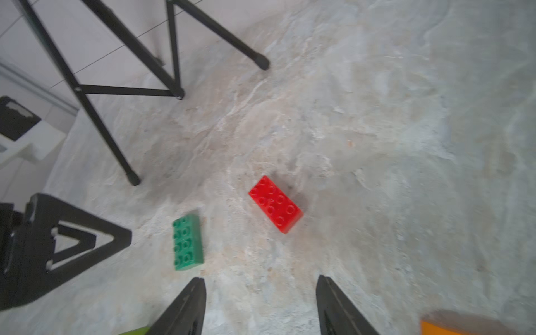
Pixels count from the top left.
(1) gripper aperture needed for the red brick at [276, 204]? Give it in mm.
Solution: ~31 millimeters
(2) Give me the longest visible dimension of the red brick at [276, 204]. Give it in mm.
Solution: ~65 millimeters
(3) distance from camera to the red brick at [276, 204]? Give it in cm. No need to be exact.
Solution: ~22 centimeters
